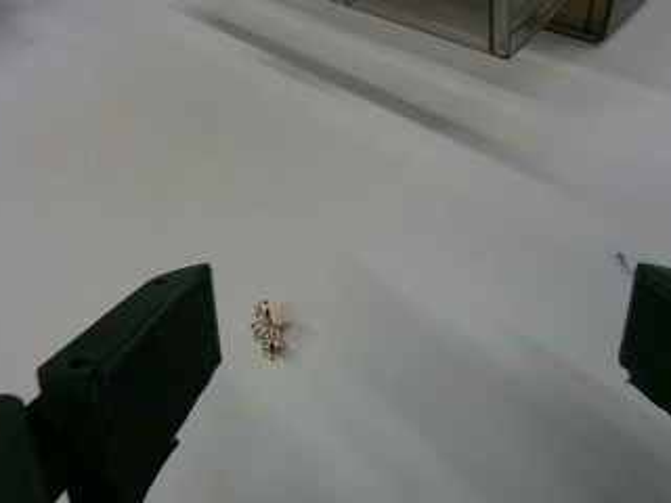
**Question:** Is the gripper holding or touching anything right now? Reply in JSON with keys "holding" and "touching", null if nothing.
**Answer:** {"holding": null, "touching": null}

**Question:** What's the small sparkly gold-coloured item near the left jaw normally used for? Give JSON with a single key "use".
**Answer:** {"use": "worn as jewellery, for decoration"}

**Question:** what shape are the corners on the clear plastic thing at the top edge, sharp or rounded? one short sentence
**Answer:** The clear plastic thing has fairly sharp, squared corners, like a box.

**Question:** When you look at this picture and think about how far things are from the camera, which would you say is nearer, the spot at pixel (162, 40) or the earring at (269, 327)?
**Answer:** The earring at (269, 327)

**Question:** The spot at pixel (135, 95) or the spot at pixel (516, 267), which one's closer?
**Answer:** The spot at pixel (516, 267)

